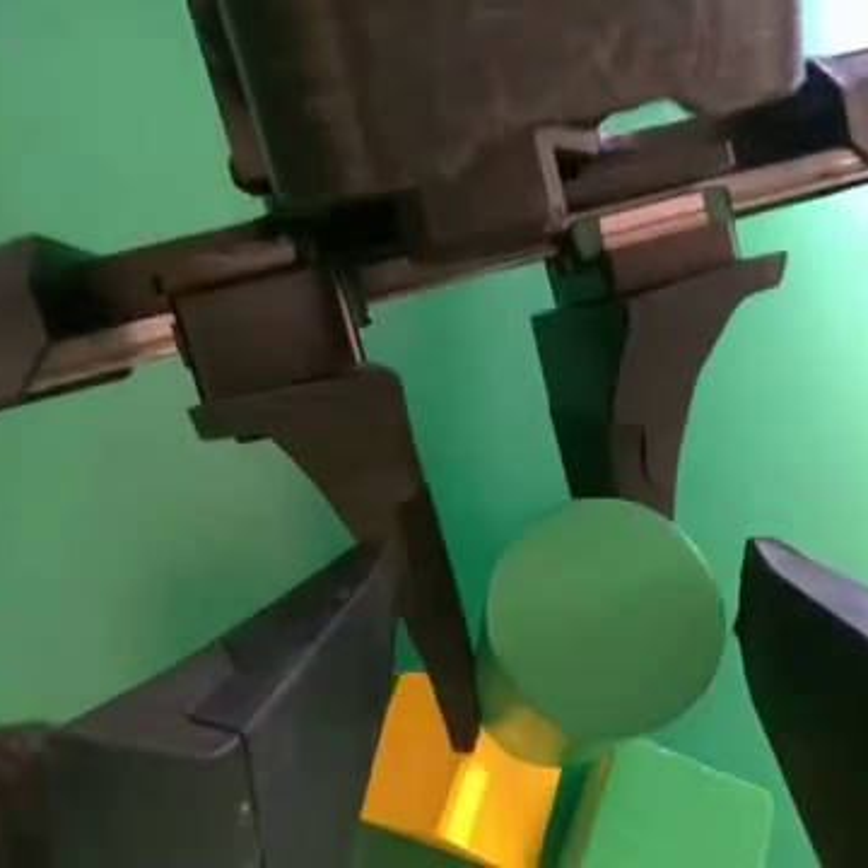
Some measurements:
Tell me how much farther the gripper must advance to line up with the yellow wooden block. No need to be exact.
~0.01m
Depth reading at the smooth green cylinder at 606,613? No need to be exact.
~0.09m
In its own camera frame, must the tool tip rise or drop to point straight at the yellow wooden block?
Down
